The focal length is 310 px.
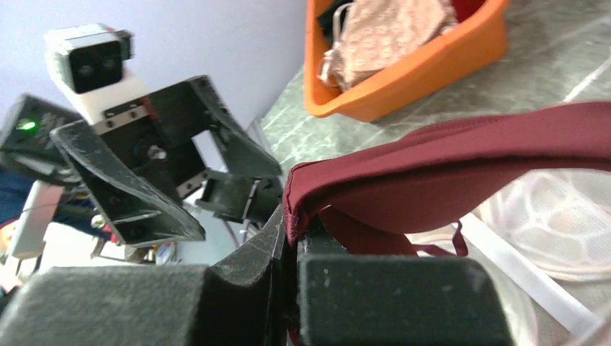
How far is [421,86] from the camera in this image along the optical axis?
40.4 cm

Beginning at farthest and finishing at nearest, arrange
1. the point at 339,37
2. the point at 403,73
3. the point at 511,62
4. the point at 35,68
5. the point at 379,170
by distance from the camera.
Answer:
1. the point at 35,68
2. the point at 339,37
3. the point at 511,62
4. the point at 403,73
5. the point at 379,170

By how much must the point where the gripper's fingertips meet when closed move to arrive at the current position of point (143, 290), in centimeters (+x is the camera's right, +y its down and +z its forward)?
(-1.1, -0.7, -11.8)

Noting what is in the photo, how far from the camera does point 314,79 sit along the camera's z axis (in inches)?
18.92

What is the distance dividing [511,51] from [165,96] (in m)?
0.39

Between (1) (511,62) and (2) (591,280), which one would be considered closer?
(2) (591,280)

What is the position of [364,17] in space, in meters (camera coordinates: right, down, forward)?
(0.074, -0.215, 0.434)

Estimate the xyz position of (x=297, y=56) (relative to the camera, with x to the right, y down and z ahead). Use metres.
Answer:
(-0.033, -0.268, 0.728)

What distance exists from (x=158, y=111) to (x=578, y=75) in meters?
0.41

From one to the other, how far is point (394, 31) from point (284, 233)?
1.304 ft

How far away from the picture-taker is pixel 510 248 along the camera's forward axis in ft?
0.98

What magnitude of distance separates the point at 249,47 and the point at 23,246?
0.82m

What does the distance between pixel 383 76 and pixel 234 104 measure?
0.48 meters

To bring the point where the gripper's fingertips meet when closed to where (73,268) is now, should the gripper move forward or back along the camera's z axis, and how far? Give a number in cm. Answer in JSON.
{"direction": "back", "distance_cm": 11.6}

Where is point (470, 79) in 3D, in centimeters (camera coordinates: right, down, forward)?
(20.6, -11.9, 40.2)

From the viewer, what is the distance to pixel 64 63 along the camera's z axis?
217 mm

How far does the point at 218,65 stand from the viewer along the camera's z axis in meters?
0.69

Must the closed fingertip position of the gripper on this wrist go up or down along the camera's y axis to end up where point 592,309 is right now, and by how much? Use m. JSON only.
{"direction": "down", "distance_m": 0.086}

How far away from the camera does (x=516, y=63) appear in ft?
1.20

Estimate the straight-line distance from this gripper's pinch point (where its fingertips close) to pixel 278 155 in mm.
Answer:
537

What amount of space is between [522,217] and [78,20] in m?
0.75

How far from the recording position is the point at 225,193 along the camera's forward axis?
506 mm

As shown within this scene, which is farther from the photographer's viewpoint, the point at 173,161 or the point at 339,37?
the point at 339,37

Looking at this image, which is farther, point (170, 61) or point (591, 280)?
point (170, 61)

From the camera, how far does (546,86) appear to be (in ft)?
1.09

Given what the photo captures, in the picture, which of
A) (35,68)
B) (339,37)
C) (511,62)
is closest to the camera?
(511,62)

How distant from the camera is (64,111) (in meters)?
0.28
